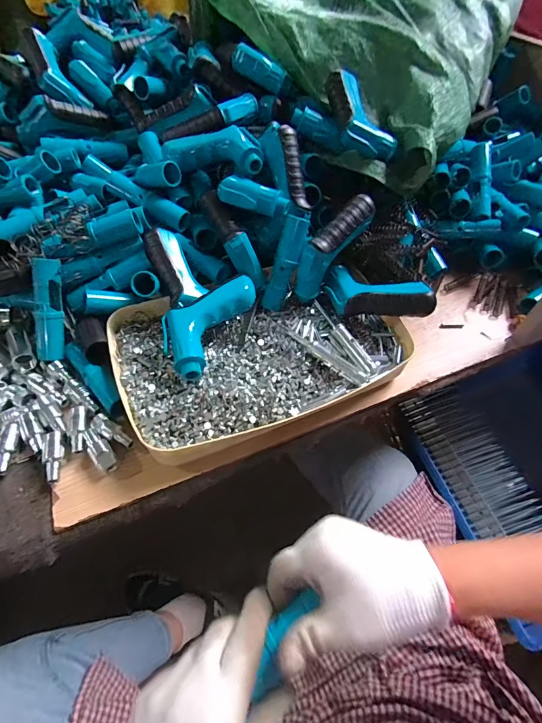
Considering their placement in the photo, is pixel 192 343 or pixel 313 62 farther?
pixel 313 62

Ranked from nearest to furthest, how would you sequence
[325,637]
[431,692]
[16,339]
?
[325,637] < [431,692] < [16,339]

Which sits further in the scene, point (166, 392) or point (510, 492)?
point (510, 492)

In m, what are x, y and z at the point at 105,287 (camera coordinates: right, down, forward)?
(-0.209, -0.093, 0.463)

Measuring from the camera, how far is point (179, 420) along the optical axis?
0.371m

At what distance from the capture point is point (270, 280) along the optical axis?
486 millimetres

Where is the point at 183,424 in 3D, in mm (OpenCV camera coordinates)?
(-88, 63, 368)

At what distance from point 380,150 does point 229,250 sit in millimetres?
238

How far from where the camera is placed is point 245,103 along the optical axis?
0.494 meters

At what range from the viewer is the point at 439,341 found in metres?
0.513

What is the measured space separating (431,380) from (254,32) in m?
0.541

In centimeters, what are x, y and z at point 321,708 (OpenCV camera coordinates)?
(5.1, 34.9, 36.9)

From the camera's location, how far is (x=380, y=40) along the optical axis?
1.641ft

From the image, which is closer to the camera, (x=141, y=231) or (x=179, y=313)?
(x=179, y=313)

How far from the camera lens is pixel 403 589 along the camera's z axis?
237 millimetres

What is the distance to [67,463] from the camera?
0.383 m

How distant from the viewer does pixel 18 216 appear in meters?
0.476

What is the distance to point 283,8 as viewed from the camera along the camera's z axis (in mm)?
547

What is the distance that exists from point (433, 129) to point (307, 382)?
35.6 centimetres

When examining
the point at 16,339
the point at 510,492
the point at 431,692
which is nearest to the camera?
the point at 431,692

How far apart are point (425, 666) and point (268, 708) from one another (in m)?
0.243

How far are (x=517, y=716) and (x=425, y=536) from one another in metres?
0.177

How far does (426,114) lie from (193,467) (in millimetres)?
518
